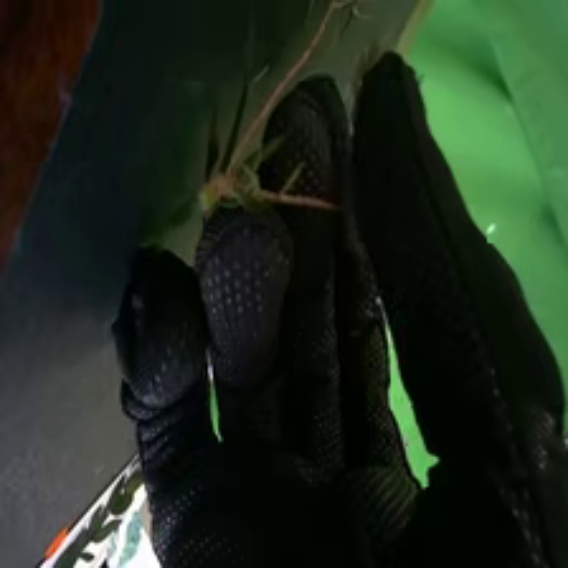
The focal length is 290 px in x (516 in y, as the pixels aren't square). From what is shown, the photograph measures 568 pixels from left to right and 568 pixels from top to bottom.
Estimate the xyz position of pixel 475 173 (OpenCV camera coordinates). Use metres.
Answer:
(0.749, -0.242, 1.129)

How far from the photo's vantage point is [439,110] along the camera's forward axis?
1.126 m

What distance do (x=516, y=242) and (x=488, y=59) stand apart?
417 mm

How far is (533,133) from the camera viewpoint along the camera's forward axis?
108.6 centimetres

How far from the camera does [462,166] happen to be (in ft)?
3.720

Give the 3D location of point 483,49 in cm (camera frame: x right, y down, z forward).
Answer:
(75.6, -50.4, 109.3)

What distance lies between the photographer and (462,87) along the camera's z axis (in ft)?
3.644

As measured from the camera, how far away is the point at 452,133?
1.130m

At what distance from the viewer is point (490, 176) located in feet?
3.679

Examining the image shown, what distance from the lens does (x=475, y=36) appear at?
3.588 ft

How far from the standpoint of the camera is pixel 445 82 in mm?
1116

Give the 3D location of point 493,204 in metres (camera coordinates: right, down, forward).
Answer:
(0.820, -0.174, 1.129)

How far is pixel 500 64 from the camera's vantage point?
1.089 metres
